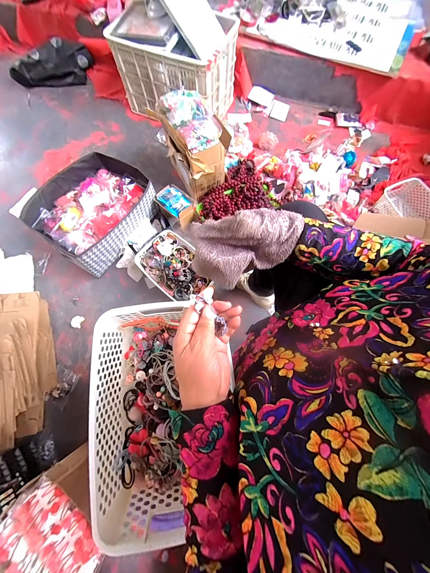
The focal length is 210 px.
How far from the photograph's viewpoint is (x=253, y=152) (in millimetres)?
1079

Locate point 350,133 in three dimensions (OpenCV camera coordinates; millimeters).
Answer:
(729, -826, 1145)

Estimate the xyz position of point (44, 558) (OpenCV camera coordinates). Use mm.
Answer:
(-351, 561, 438)

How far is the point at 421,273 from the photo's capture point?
0.235m

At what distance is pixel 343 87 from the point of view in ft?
3.589

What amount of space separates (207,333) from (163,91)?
4.281 ft

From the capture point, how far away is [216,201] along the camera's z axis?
869mm

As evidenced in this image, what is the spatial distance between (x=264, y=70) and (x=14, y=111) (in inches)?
56.96

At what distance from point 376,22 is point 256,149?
0.961 meters

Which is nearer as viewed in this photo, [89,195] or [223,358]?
[223,358]

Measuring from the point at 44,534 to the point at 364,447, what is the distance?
2.287 ft

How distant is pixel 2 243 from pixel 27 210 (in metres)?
0.309

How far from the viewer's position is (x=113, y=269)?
2.896ft

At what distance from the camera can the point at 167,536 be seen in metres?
0.270

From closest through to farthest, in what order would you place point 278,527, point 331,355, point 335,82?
point 278,527, point 331,355, point 335,82

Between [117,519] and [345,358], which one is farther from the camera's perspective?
[117,519]

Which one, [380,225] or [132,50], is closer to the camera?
[380,225]

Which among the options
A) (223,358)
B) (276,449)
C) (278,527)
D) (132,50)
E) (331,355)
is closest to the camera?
(278,527)

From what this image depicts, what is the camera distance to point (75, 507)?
48.3 cm

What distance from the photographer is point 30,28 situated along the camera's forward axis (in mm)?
1316

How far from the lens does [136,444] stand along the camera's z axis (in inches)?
13.05

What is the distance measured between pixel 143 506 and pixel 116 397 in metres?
0.153

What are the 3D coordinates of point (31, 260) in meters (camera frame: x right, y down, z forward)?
(-0.785, -0.111, 0.910)
